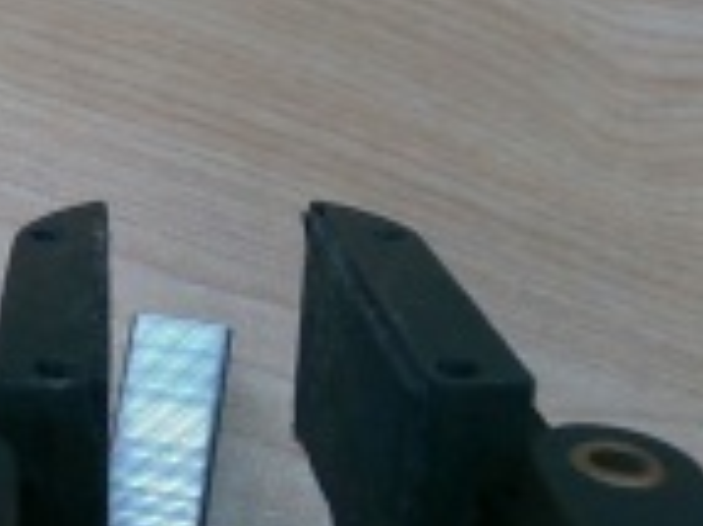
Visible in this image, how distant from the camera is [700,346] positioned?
0.504 feet

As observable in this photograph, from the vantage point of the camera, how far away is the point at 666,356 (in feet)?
0.499

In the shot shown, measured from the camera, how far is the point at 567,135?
0.536 ft

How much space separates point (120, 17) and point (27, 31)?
15 millimetres

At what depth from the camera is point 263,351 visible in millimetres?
143

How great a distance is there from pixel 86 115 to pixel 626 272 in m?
0.078

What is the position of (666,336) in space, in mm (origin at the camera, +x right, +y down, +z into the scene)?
(40, 10, 153)

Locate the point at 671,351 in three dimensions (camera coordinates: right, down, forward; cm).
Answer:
(4.0, 1.1, 15.2)

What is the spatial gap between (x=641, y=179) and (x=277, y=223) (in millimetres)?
52

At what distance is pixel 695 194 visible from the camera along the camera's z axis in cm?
16.3

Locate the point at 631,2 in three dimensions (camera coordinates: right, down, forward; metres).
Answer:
(0.041, -0.040, 0.174)

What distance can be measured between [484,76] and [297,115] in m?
0.029

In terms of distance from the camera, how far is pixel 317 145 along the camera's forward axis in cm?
15.6

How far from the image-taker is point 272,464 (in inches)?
5.41

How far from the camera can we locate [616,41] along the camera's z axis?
0.171m

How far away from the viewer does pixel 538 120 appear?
6.43 inches
